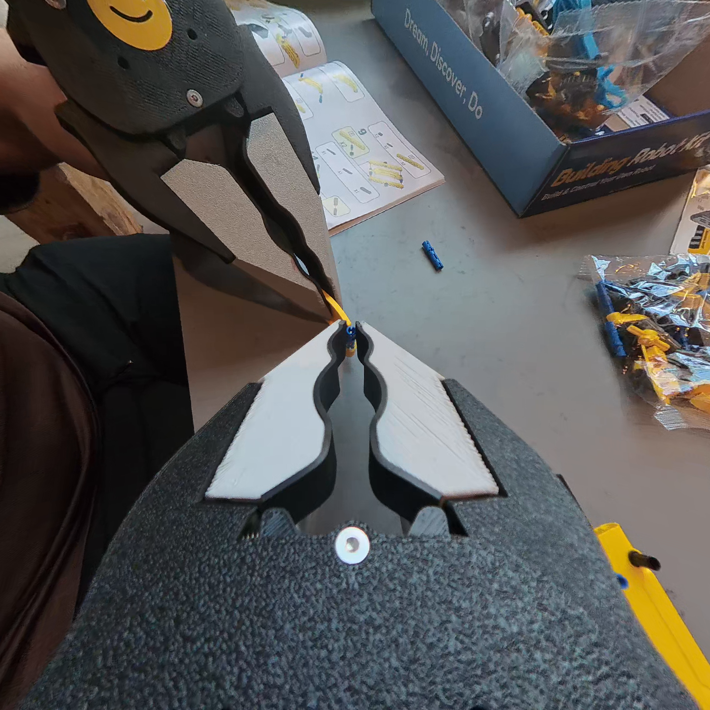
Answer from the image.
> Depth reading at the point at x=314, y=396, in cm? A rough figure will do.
9cm
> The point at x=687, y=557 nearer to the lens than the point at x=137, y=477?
yes
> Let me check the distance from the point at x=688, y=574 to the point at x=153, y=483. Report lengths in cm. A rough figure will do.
24cm
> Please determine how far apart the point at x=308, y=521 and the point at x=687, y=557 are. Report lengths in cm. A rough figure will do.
20cm
